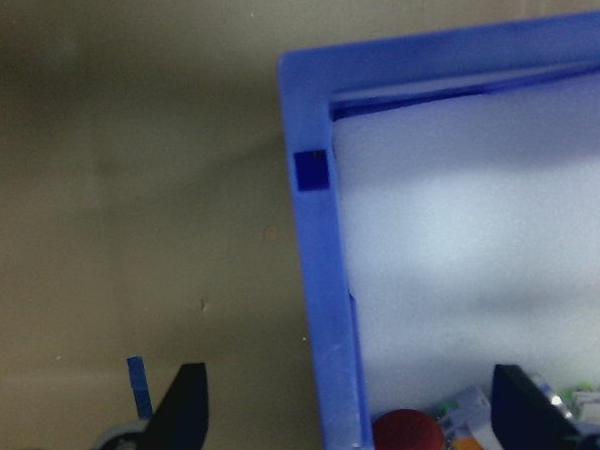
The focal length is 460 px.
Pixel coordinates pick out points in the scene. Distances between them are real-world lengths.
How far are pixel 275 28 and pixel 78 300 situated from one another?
0.195 meters

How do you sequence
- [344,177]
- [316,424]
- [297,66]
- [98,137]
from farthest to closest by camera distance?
[316,424], [98,137], [344,177], [297,66]

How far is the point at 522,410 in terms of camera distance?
0.119 meters

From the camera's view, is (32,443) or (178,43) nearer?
(178,43)

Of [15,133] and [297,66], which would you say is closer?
[297,66]

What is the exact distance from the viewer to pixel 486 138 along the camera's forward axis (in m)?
0.222

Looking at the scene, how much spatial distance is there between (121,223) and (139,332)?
2.67 inches

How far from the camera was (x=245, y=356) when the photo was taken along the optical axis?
281 millimetres

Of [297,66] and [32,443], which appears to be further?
[32,443]

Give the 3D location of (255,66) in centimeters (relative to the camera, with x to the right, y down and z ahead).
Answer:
(-2.4, -8.4, 24.8)

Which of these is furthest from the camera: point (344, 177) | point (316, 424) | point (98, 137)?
point (316, 424)

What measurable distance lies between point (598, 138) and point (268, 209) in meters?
0.168

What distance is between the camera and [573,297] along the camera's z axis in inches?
9.15

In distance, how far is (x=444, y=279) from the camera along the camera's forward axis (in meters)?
0.235

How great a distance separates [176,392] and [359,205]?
0.452 feet

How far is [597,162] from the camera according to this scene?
221 mm

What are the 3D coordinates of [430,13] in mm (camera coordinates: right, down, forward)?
(67, -108, 238)

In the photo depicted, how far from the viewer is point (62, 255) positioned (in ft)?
0.904

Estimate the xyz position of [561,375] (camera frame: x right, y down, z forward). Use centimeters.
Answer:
(13.6, 7.8, 24.0)

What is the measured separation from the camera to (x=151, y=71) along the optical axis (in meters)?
0.252

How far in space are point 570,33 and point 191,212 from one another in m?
0.204

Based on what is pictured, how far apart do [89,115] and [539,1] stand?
0.244 m

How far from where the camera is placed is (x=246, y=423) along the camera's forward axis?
0.290m
